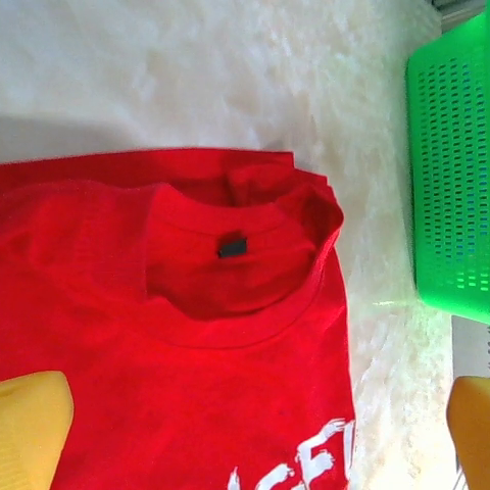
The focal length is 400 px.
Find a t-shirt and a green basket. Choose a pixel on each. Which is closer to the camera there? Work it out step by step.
T-shirt: at (170, 278), depth ≈ 19.2 cm
Green basket: at (470, 87), depth ≈ 40.1 cm
Depths: 19.2 < 40.1
Closer: t-shirt
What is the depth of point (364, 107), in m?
0.383
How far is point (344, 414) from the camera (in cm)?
29.2
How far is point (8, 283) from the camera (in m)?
0.133
